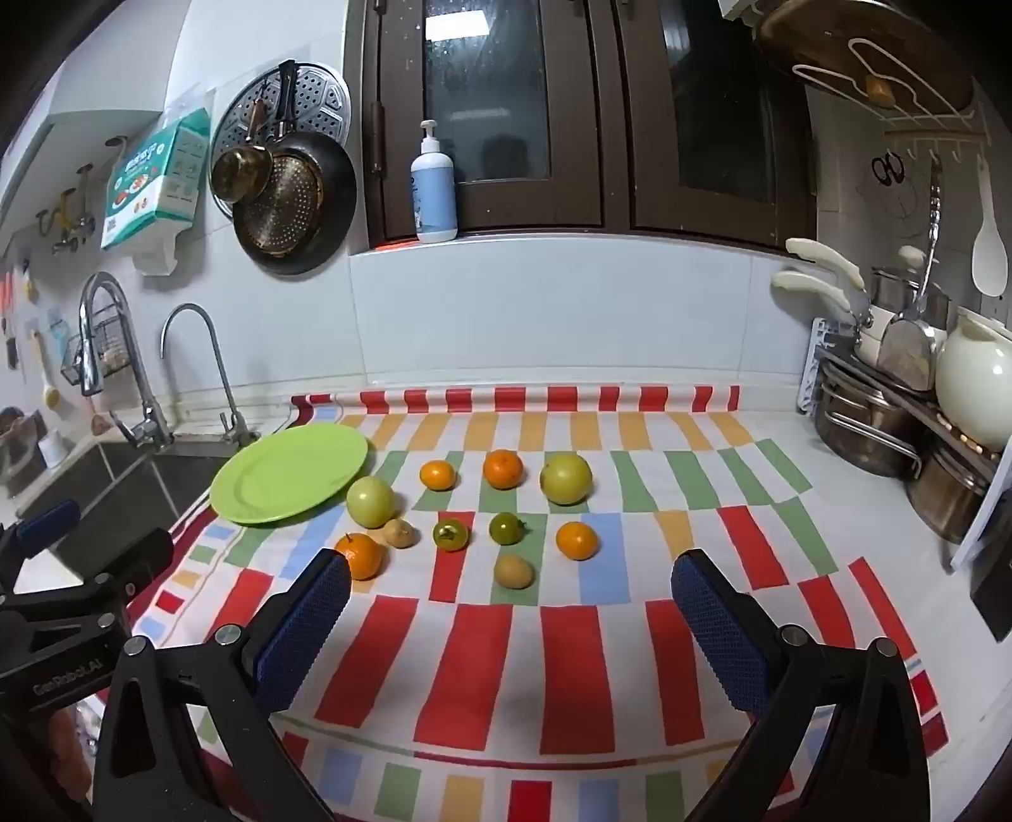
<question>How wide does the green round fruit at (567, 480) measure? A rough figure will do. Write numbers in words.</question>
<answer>five centimetres</answer>
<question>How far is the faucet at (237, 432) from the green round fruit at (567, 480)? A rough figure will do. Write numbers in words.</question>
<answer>fifty-three centimetres</answer>
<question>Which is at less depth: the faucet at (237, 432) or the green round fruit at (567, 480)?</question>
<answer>the green round fruit</answer>
